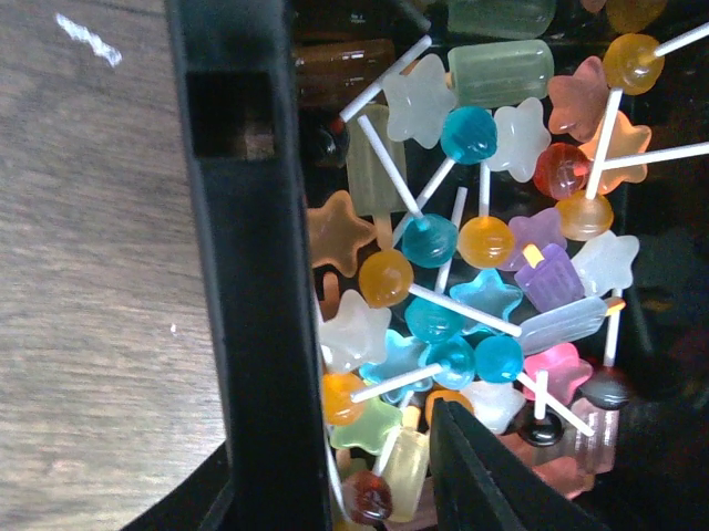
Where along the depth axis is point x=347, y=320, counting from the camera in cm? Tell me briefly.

Looks like 11.7 centimetres.

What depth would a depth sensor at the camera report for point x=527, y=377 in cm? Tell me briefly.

Maybe 13.0 centimetres.

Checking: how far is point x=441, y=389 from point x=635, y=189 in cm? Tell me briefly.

Just about 8.3 centimetres.

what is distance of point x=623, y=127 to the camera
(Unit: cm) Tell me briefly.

It's about 12.1 centimetres away.

